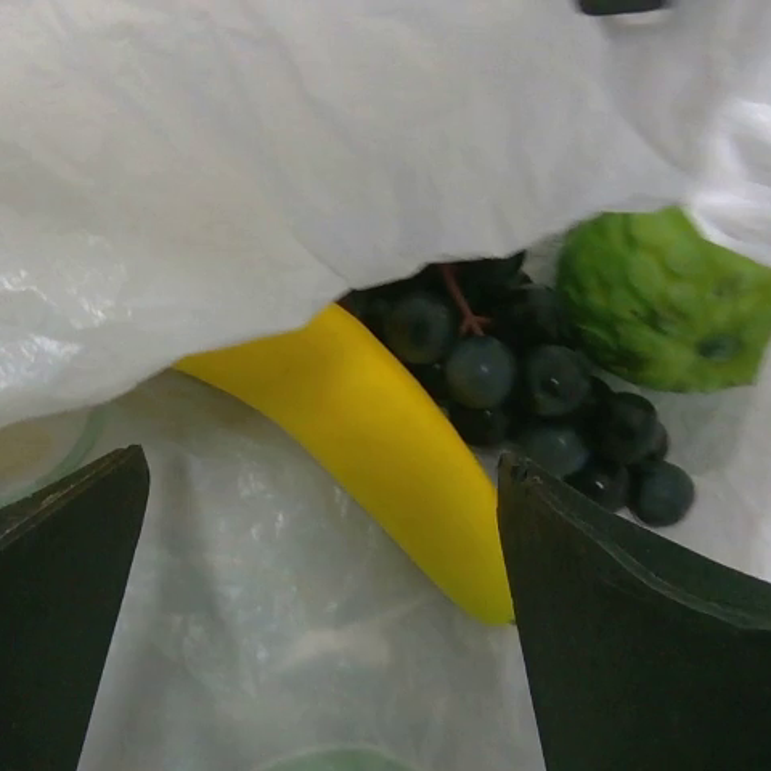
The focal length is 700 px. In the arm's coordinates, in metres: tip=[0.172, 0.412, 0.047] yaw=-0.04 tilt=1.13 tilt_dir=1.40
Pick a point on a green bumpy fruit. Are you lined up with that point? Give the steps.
Green bumpy fruit: at (678, 305)
Spot straight below the gripper: (285, 487)
Gap right in the image ~ 0.087 m
Gap up in the image ~ 0.042 m
Image right, in the arm's axes = (cos(yaw), sin(yaw)) = (cos(-0.04), sin(-0.04)) = (0.999, -0.040)
Image up, in the arm's axes = (-sin(yaw), cos(yaw)) = (0.040, 0.999)
Move = gap right * image right + gap up * image up = 0.087 * (0.999, -0.040) + 0.042 * (0.040, 0.999) = (0.089, 0.038) m
Goal = tip + move = (0.172, 0.412) + (0.089, 0.038) = (0.261, 0.450) m
Distance to move = sqrt(0.089**2 + 0.038**2) = 0.097 m
Lined up (within 0.02 m)? 0.097 >= 0.02, so no
